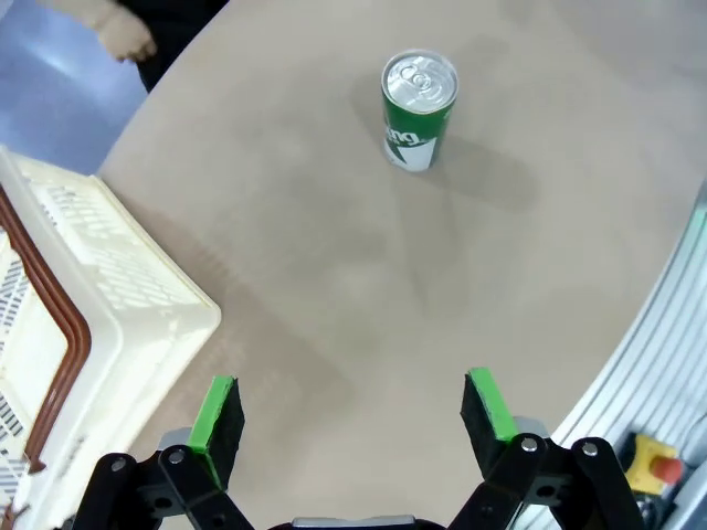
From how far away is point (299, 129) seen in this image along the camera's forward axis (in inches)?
15.34

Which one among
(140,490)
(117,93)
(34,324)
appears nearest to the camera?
(140,490)

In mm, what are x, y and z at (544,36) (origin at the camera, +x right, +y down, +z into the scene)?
(217, -266, 363)

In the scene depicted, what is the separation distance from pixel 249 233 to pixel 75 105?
1639 millimetres

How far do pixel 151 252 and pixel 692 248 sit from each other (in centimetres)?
74.7

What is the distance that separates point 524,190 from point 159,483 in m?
0.378

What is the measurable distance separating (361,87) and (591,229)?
10.86 inches

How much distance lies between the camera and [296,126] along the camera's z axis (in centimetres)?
39.0

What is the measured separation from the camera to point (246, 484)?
1.274 ft

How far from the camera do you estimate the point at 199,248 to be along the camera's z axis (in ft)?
1.310

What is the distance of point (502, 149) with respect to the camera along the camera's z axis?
1.201ft

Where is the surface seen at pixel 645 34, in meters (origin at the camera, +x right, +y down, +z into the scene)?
(0.379, -0.306, 0.349)

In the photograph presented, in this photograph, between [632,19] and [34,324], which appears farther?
[34,324]

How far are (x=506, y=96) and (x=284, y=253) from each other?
0.279 meters

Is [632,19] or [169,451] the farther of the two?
[632,19]

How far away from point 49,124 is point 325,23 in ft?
5.727

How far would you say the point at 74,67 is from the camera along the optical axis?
1375 millimetres

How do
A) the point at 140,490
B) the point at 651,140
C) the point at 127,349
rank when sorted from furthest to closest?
the point at 651,140 → the point at 127,349 → the point at 140,490

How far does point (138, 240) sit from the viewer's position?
384 millimetres

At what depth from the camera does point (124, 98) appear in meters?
1.319

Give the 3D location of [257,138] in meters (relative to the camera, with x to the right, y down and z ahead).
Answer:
(-0.099, -0.138, 0.395)

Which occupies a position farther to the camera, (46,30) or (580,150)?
(46,30)

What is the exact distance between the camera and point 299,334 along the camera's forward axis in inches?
15.16
